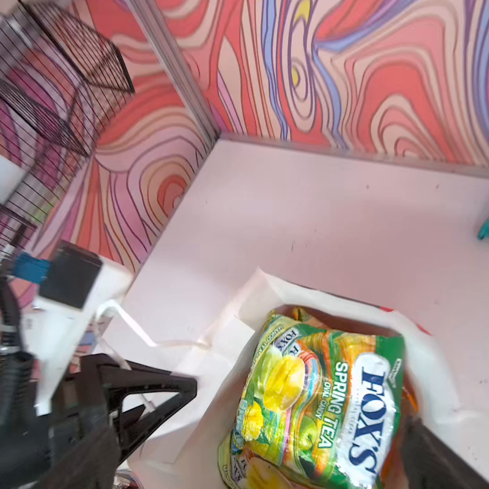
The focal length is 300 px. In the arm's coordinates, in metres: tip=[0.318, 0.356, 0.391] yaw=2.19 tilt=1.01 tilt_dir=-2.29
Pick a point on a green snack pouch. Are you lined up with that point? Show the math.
Green snack pouch: at (321, 412)
Spot straight below the gripper: (326, 445)
Gap right in the picture ≈ -0.001 m
Gap up in the picture ≈ 0.021 m
Picture right, in the arm's axes = (cos(yaw), sin(yaw)) = (cos(2.19), sin(2.19)) = (-0.580, 0.814)
Picture up, in the arm's axes = (-sin(yaw), cos(yaw)) = (-0.814, -0.580)
Move = gap right × picture right + gap up × picture up = -0.001 × (-0.580, 0.814) + 0.021 × (-0.814, -0.580) = (-0.017, -0.013) m
Target = tip + move = (0.318, 0.356) + (-0.017, -0.013) = (0.301, 0.343) m
Length of the move = √((-0.017)² + (-0.013)²) = 0.021 m
Lined up (within 0.02 m)? 0.021 ≥ 0.02, so no
